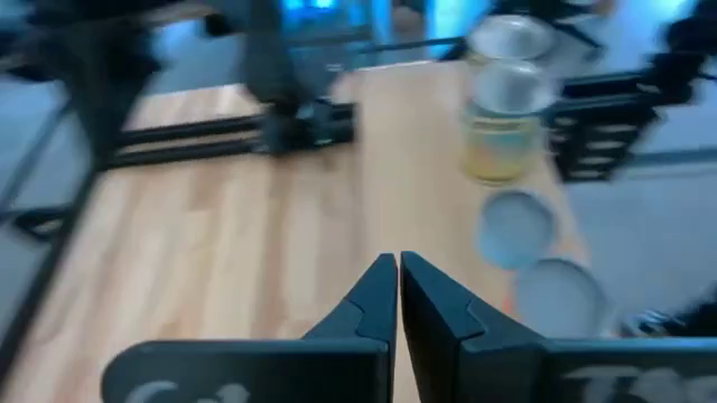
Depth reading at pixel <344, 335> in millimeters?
61 mm

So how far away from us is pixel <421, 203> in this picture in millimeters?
354 mm

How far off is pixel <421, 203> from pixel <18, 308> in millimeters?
576 mm

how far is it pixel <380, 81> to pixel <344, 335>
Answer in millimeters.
436 mm

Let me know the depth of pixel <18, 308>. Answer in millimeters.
502 mm

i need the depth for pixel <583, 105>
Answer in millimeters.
549 mm

